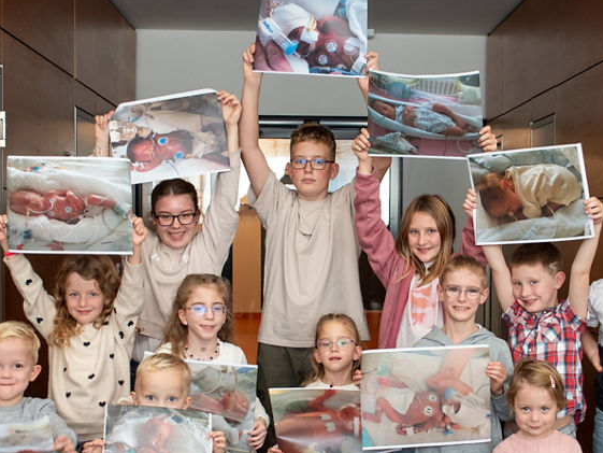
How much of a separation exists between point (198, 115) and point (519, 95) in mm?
4491

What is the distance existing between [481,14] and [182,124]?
487 centimetres

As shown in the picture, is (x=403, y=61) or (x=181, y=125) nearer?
(x=181, y=125)

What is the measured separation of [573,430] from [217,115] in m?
1.58

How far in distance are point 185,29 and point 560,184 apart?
5.73m

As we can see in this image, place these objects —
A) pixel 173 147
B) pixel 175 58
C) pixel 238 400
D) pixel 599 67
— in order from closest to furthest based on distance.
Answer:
pixel 238 400, pixel 173 147, pixel 599 67, pixel 175 58

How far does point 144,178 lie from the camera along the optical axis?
11.2 feet

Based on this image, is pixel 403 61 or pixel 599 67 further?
pixel 403 61

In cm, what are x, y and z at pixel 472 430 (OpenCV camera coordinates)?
(52, 62, 307)

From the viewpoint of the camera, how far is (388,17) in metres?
7.98

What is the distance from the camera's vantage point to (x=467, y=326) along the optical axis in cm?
325

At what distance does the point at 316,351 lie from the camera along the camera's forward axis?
10.8 feet

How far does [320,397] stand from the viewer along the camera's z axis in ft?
10.2

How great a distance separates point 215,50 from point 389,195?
1884 millimetres

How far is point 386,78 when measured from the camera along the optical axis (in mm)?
3485

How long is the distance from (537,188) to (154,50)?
5.76 meters

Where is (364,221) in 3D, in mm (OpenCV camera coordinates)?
(225, -18, 3624)

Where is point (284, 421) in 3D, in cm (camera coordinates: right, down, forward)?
(-5, 60, 310)

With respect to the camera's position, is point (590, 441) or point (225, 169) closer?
point (225, 169)

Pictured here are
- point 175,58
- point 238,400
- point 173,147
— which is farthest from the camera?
point 175,58

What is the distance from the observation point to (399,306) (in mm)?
3541

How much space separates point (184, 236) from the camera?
368 cm

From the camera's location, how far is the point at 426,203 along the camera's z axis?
3.49 metres
